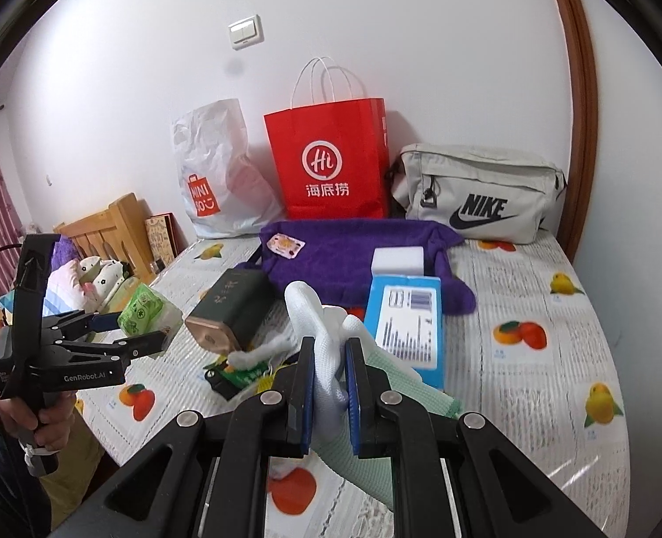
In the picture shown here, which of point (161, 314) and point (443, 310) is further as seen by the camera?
point (443, 310)

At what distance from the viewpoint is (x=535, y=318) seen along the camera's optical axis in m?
0.306

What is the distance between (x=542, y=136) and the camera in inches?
17.03

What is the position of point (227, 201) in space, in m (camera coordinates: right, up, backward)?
(-0.224, 0.148, -0.547)

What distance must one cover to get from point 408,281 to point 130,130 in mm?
1070

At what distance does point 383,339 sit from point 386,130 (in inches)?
18.73

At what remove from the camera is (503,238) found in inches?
18.15

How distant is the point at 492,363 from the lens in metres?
0.271

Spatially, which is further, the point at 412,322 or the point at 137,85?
the point at 137,85

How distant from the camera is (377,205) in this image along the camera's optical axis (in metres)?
0.540

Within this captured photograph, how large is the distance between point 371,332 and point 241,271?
0.737 feet

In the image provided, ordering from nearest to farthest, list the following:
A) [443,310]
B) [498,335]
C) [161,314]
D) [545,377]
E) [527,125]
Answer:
[161,314], [545,377], [498,335], [443,310], [527,125]

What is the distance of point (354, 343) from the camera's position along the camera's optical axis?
4.22 inches

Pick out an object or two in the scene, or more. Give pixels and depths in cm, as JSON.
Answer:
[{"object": "blue tissue box", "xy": [407, 325], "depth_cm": 27.4}, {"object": "fruit-print tablecloth", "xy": [523, 373], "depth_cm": 24.7}, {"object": "pale green cuff", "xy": [375, 446], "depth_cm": 6.0}, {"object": "dark green box", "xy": [233, 316], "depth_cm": 32.4}]

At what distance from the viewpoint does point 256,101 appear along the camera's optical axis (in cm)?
58.1

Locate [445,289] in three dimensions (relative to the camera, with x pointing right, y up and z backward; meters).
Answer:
(0.156, -0.027, -0.345)

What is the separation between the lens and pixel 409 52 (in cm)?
43.1

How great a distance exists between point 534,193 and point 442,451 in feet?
1.775
